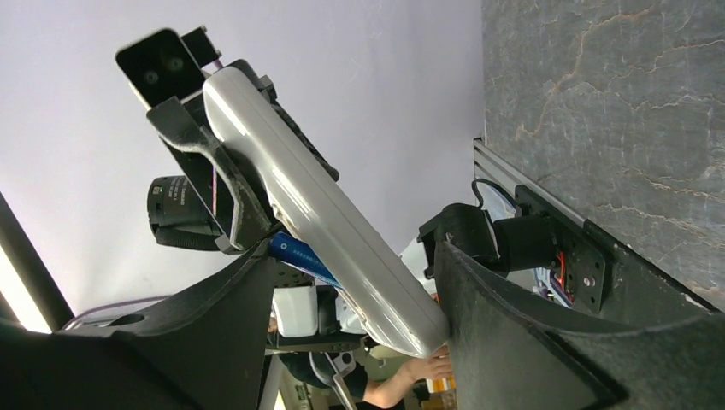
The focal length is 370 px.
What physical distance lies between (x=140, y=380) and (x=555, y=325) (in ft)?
0.228

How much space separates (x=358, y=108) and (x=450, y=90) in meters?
0.169

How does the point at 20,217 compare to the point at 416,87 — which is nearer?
the point at 416,87

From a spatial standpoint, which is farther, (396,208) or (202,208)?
(396,208)

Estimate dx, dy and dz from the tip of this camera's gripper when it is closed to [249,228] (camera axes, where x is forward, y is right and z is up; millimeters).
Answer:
(36, -55, 6)

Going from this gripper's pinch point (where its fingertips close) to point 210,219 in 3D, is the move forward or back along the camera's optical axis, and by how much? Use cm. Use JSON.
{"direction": "forward", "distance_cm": 14.1}

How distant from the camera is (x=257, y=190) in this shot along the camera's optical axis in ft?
0.505

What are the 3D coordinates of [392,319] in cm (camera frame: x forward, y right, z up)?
(12.1, 1.1, -3.7)

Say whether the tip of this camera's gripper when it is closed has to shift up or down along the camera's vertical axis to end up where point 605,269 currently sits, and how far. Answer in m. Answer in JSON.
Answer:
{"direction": "down", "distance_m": 0.041}

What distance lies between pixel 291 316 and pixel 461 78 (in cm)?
48.8

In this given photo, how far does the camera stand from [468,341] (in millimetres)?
103

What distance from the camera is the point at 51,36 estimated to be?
61.5 cm

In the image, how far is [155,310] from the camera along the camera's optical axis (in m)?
0.081

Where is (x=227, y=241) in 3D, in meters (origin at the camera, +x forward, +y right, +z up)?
(0.208, -0.075, -0.020)

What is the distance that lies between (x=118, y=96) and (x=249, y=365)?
0.721m

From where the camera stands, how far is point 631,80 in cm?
28.0

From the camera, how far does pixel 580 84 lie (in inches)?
13.54

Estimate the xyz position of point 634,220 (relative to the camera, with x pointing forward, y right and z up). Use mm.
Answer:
(299, 224, -12)

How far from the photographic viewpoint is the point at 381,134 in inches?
27.21

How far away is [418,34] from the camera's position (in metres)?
0.623

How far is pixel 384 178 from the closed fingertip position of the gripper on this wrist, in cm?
58.3

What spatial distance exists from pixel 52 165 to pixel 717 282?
954 millimetres

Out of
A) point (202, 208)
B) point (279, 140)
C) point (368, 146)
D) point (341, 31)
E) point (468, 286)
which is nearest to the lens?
point (468, 286)

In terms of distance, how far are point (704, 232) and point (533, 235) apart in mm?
172

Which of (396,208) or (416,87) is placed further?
(396,208)

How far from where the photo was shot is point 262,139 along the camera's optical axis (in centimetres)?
13.1

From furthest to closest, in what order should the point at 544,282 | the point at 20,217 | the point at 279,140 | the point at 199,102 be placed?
the point at 20,217, the point at 544,282, the point at 199,102, the point at 279,140
